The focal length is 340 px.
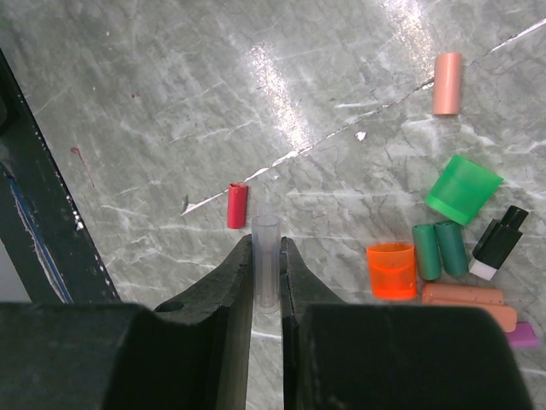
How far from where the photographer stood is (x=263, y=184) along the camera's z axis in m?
0.230

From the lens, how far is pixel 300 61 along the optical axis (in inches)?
8.08

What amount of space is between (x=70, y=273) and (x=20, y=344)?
1.137 feet

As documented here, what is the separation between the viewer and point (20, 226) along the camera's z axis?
0.336 metres

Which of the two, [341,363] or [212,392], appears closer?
[341,363]

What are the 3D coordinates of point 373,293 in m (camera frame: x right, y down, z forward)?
(0.057, 0.055, 0.203)

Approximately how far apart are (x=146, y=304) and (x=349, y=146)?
8.76 inches

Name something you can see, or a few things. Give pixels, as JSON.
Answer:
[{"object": "clear pen cap", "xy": [265, 260]}]

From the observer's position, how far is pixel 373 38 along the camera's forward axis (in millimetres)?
188

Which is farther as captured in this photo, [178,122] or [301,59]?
[178,122]

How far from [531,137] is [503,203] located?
3.6 centimetres

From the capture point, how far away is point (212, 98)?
0.232m

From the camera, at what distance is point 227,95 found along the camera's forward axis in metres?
0.228

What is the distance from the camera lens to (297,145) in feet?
0.710

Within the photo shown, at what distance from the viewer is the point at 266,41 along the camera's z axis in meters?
0.211

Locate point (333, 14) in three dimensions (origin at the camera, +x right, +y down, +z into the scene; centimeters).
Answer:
(3.2, -10.9, 19.3)

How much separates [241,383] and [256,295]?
3.9 centimetres

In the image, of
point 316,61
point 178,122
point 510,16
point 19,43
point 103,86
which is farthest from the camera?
point 19,43
